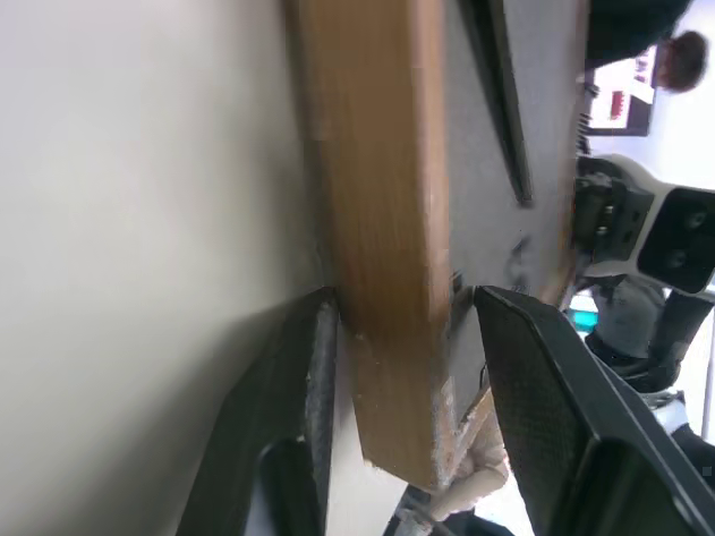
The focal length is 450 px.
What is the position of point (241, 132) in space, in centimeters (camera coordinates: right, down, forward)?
(-1.8, -2.2, 7.1)

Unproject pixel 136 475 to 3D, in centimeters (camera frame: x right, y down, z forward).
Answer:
(-3.3, 3.2, 6.7)

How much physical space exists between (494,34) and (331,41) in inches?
1.85

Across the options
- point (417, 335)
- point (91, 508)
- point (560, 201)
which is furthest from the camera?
point (560, 201)

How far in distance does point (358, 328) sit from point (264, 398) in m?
0.03

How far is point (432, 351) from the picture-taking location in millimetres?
88

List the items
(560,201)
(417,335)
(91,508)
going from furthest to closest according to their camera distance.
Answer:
(560,201)
(417,335)
(91,508)

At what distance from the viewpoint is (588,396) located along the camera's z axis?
0.202 feet

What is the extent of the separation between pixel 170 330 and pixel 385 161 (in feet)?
0.14

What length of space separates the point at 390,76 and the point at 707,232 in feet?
0.66

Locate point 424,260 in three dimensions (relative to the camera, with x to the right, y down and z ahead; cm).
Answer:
(1.2, -0.1, 7.9)

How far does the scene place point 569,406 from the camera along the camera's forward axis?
61mm

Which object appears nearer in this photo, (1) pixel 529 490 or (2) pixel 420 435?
(1) pixel 529 490

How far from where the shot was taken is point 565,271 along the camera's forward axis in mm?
225

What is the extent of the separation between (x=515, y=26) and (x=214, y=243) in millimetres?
83

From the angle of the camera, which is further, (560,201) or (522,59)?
(560,201)

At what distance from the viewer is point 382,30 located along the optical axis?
0.216ft

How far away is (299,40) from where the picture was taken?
2.96 inches

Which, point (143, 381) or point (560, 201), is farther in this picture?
point (560, 201)

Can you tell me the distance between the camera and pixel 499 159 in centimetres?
11.5

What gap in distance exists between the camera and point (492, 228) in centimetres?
11.6

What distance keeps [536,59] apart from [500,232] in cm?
4.9

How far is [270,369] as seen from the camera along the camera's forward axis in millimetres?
72
